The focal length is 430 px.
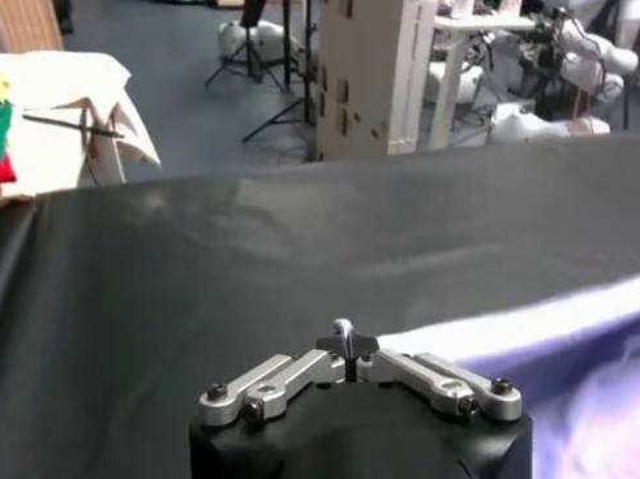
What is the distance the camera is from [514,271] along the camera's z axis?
0.408 m

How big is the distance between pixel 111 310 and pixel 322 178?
0.912 feet

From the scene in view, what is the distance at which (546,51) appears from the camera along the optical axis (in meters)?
2.015

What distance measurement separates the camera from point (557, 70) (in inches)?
79.01

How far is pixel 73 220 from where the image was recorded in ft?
1.455

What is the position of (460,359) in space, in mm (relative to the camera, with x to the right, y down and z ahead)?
(107, 91, 321)

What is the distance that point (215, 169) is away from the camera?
7.031 ft

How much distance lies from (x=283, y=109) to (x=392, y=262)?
229.1 cm

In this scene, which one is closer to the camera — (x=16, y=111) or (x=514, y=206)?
(x=514, y=206)

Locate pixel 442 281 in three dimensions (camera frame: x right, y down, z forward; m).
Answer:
(0.113, 0.039, 0.393)

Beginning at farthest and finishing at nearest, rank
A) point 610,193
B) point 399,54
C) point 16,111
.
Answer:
point 399,54 → point 16,111 → point 610,193

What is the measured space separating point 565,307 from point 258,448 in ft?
1.075

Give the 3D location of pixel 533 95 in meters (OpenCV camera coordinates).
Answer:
(1.178, -0.792, 2.319)

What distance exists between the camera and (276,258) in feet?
1.345

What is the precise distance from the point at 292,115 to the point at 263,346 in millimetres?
2522

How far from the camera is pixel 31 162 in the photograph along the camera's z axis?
53.7cm

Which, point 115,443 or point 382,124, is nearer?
point 115,443

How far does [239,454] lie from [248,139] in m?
2.393

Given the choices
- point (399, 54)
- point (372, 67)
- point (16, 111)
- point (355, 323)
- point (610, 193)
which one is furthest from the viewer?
point (372, 67)

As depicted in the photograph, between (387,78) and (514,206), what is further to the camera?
(387,78)

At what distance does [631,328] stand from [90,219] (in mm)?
517

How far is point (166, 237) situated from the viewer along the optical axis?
42.8 centimetres

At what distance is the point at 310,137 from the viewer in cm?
248.4
